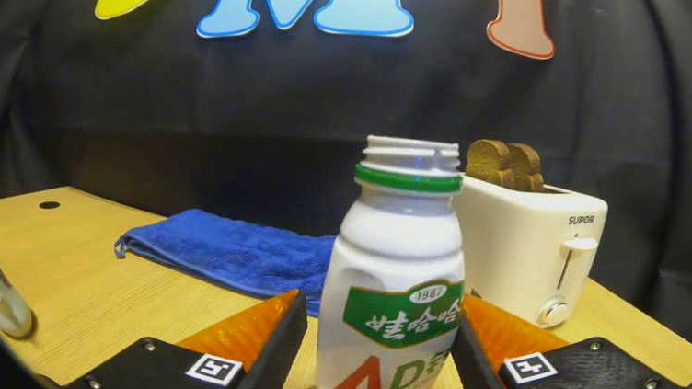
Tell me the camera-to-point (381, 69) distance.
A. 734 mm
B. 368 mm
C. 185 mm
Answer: B
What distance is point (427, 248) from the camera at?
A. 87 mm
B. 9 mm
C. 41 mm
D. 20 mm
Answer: A
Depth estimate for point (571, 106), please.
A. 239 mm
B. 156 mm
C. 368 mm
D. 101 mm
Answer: C
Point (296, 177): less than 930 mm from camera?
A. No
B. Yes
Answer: B
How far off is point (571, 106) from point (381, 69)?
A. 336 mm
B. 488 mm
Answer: A
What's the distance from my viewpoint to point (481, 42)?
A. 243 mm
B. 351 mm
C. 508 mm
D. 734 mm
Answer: B
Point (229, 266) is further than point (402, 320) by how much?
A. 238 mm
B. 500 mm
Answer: A
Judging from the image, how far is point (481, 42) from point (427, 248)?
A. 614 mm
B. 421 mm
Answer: B
